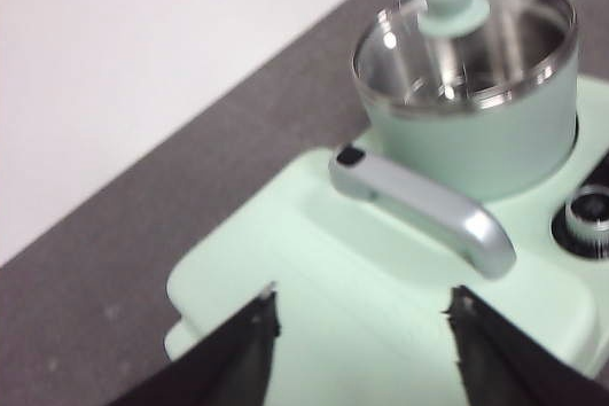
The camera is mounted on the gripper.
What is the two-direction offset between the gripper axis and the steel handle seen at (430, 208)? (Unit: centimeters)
Go 3.6 cm right and 4.7 cm down.
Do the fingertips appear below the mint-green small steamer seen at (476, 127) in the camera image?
Yes.
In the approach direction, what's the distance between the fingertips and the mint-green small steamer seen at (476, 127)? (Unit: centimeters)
Approx. 21.2 cm.
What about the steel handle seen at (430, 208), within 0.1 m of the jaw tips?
no
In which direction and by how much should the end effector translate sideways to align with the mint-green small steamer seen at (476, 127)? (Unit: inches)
Estimate: 2.7 in right.
